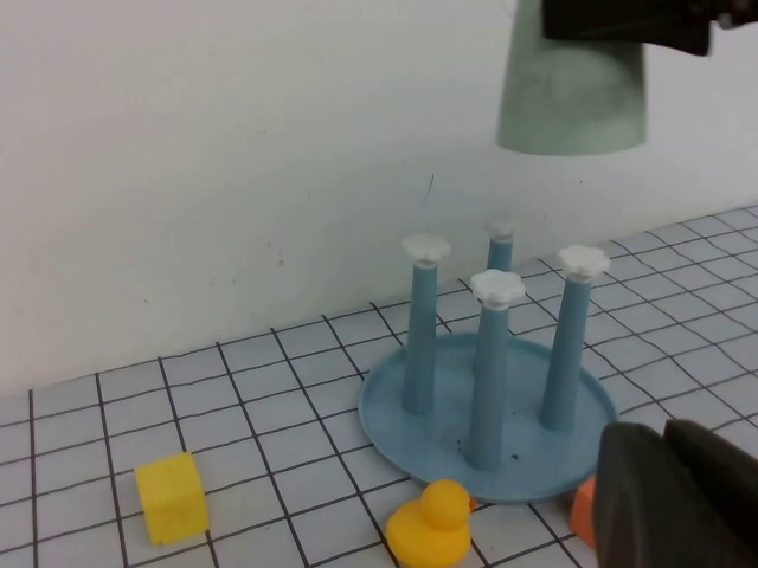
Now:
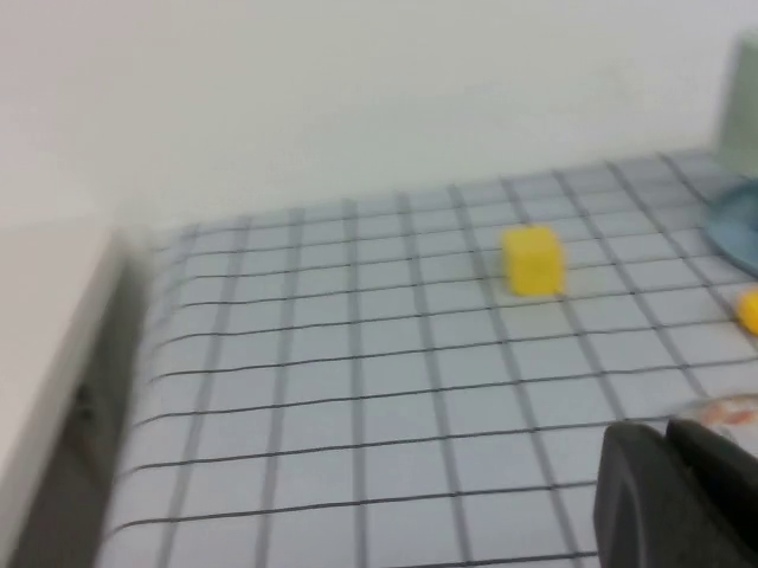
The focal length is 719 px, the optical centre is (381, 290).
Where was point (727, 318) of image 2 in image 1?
[378, 539]
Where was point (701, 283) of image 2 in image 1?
[356, 490]
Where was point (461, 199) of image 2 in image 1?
[103, 392]
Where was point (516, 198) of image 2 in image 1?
[170, 385]
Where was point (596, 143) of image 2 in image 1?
[254, 308]
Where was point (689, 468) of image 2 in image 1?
on the gripper
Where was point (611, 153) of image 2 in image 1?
[271, 315]
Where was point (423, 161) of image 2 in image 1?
[53, 349]
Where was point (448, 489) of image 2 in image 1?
out of view
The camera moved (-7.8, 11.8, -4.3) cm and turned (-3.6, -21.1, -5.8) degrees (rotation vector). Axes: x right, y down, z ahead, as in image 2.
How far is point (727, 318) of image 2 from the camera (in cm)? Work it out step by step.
Same point in image 1: (378, 539)
Lens distortion: small
With the camera's turn undone = (378, 539) rotated by (3.6, 21.1, 5.8) degrees = (627, 515)
Shift in y = 515 - 318 = 197 px
Pixels from centre = 515 - 290 = 225 px
Depth = (focal length * move down - pixels from centre * move ahead) / shift = (719 * 11.8 - 225 * (-4.3)) / 197 = (8484.2 - (-967.5)) / 197 = 9451.7 / 197 = 48.0 cm
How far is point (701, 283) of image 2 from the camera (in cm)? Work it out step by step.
Same point in image 1: (356, 490)
Lens distortion: small
With the camera's turn undone = (356, 490) rotated by (3.6, 21.1, 5.8) degrees = (609, 461)
Shift in y = 461 - 283 = 178 px
Pixels from centre = 461 - 290 = 171 px
Depth = (focal length * move down - pixels from centre * move ahead) / shift = (719 * 11.8 - 171 * (-4.3)) / 178 = (8484.2 - (-735.3)) / 178 = 9219.5 / 178 = 51.8 cm
